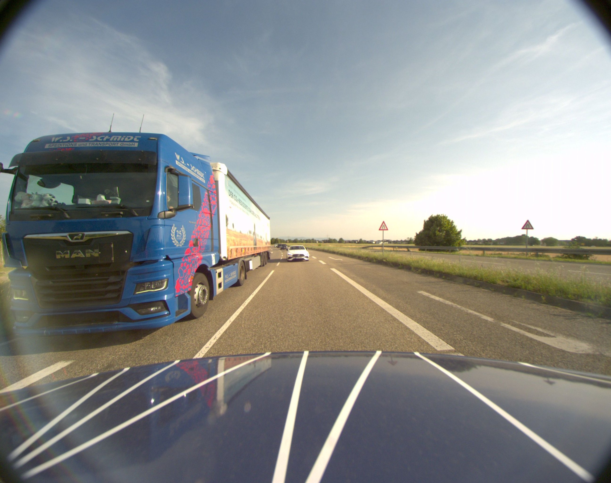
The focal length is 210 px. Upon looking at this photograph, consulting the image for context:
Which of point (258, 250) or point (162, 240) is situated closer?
point (162, 240)

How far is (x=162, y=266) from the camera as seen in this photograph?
11.5 ft

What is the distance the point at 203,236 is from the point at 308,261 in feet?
45.5

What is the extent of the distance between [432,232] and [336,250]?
13464mm

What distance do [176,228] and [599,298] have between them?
28.5 ft

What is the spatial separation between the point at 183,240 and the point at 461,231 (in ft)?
112

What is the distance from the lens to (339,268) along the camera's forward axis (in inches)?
530

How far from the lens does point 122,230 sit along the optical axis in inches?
129

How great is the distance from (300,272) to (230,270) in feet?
20.0

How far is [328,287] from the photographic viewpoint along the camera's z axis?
8139 mm

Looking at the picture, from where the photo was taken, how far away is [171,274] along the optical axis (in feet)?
12.2

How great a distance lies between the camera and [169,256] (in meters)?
3.71

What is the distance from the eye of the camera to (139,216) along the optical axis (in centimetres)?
338

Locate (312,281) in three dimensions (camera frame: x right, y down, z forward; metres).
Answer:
(0.26, 1.65, 9.48)

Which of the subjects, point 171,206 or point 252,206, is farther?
point 252,206

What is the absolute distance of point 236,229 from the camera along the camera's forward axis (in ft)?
24.8

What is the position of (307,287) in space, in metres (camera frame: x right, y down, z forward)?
(0.02, 1.66, 8.20)

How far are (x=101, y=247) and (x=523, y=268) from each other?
1649 centimetres

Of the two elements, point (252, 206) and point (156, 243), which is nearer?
point (156, 243)

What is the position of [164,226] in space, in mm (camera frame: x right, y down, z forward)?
(-2292, -276, 3468)

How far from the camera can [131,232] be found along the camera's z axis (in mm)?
3278

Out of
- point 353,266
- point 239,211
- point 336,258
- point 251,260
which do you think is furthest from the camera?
point 336,258

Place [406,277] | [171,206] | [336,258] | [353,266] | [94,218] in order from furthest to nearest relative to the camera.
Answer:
[336,258] → [353,266] → [406,277] → [171,206] → [94,218]
